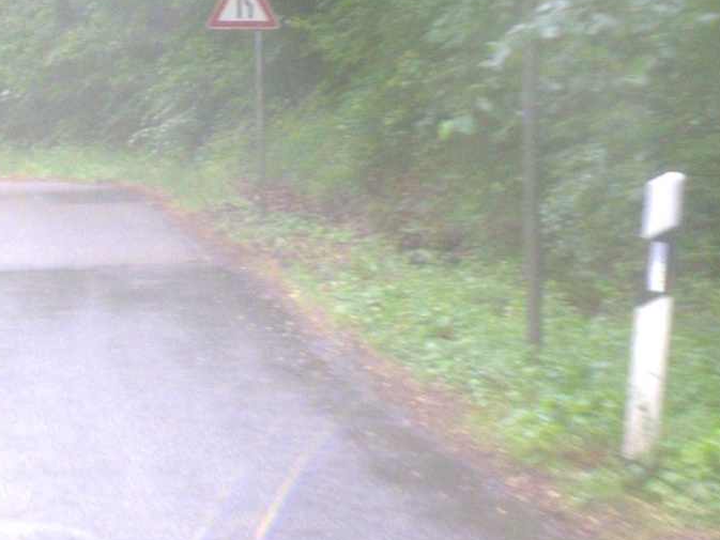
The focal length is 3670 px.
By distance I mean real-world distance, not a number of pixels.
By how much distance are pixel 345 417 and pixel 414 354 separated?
392cm

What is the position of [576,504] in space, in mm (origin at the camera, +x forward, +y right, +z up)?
(13724, 803, -862)

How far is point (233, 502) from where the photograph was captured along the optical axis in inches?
545

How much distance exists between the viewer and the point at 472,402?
17.5m

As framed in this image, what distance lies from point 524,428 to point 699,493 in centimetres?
291

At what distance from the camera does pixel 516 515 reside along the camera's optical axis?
13143mm

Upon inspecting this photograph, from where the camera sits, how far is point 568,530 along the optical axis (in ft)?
42.8

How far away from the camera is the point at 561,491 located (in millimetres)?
14160

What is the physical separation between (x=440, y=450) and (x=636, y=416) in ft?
4.20

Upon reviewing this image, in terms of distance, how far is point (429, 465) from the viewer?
15125 mm

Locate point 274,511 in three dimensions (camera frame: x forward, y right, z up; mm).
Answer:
(13625, -319, -888)

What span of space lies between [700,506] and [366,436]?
3569mm

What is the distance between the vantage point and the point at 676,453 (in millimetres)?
13234

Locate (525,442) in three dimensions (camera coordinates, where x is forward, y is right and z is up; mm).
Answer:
(15738, 707, -728)

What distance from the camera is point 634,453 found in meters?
14.9

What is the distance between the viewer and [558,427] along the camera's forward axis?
50.2 ft
